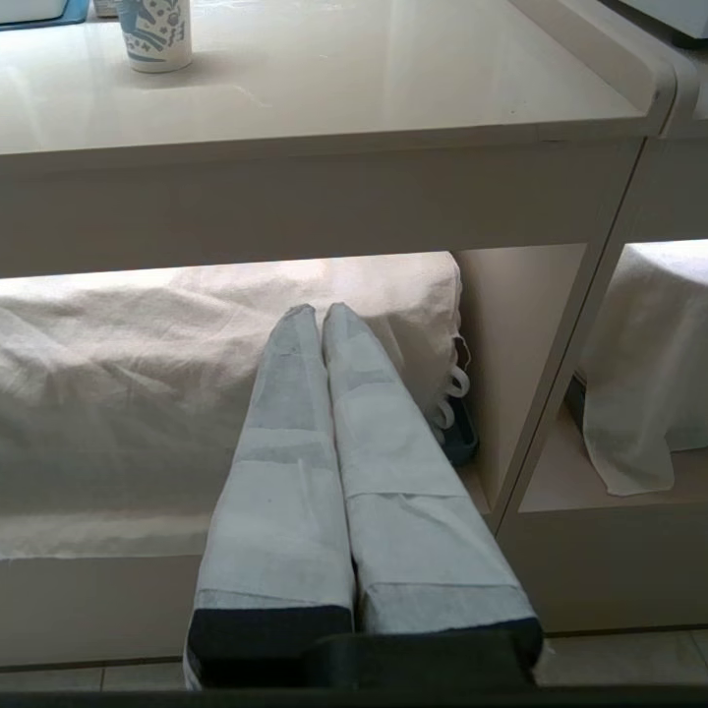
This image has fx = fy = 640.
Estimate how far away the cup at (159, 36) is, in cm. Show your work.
True size ≈ 5.3 cm
Endpoints: (124, 36), (190, 36)
Size in pixels = 190 − 124 = 66 px
Depth = focal length × true size ÷ size in pixels = 640 × 5.3 ÷ 66 = 51.4 cm
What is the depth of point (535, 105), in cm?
44.7
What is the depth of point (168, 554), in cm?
78.6
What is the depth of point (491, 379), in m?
0.742
